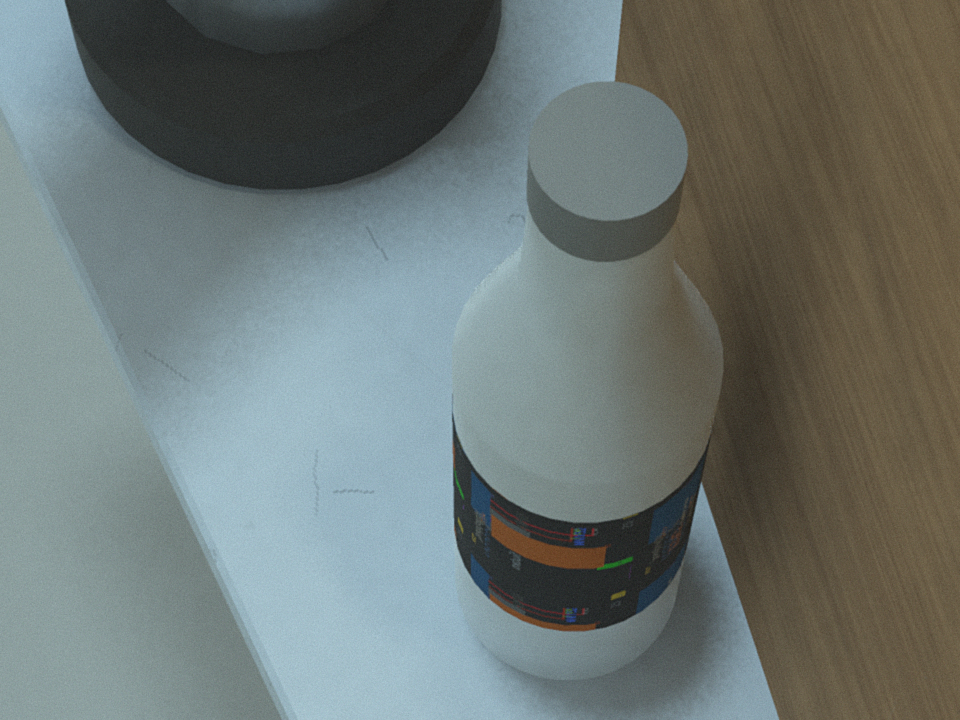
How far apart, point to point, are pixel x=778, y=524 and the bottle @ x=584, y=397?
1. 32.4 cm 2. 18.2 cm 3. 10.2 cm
3. 10.2 cm
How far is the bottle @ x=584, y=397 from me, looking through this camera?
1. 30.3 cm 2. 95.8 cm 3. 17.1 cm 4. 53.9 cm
4. 53.9 cm
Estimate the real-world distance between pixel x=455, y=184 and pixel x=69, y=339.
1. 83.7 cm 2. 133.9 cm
1. 83.7 cm
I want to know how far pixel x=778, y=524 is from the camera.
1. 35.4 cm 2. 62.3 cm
2. 62.3 cm
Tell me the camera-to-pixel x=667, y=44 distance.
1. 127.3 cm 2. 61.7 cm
2. 61.7 cm
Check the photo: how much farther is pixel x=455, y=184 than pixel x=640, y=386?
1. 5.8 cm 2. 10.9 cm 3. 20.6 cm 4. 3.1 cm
3. 20.6 cm
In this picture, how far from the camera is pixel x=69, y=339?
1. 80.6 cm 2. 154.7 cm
2. 154.7 cm
